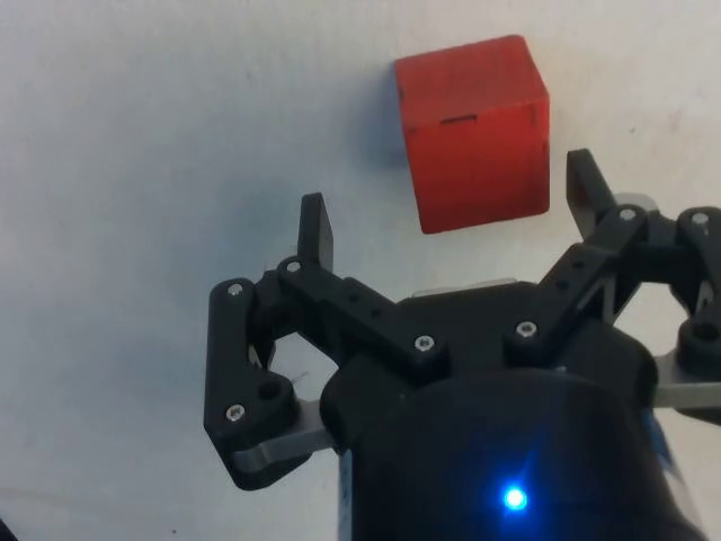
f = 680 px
Query: In the real world, how wide is the cube near [472, 132]?
Result: 1.9 inches
